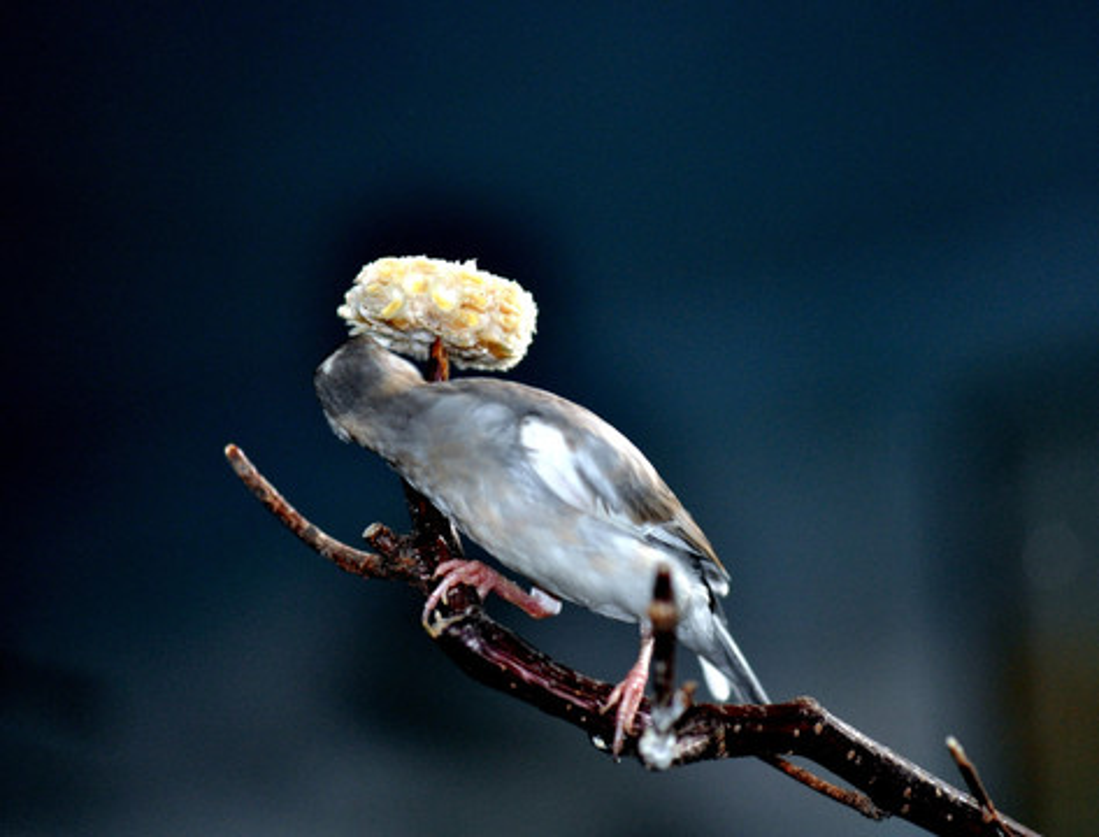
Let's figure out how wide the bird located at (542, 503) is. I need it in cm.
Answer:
Something like 6.7 cm.
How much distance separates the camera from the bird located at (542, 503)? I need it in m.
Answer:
The bird located at (542, 503) sits about 0.373 m away.
